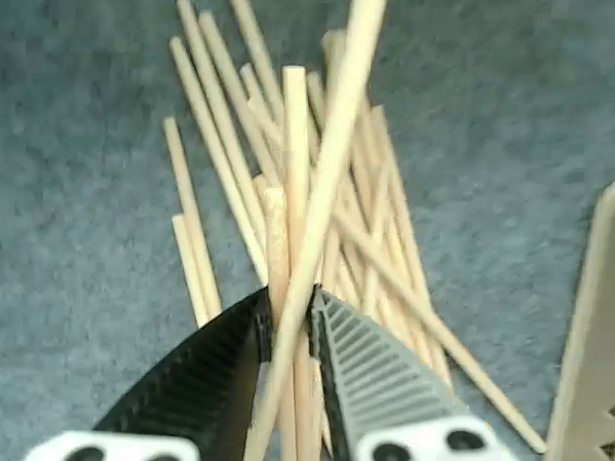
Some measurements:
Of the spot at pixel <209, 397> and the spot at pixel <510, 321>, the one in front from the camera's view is the spot at pixel <209, 397>.
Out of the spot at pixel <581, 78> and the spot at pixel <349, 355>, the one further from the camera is the spot at pixel <581, 78>.
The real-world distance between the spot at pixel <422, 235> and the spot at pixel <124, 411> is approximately 13.5 cm.
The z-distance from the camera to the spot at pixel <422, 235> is 18.8 cm.
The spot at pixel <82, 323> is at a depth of 19.8 cm.
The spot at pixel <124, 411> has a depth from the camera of 8.4 cm.
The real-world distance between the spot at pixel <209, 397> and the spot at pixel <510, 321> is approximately 14.8 cm.
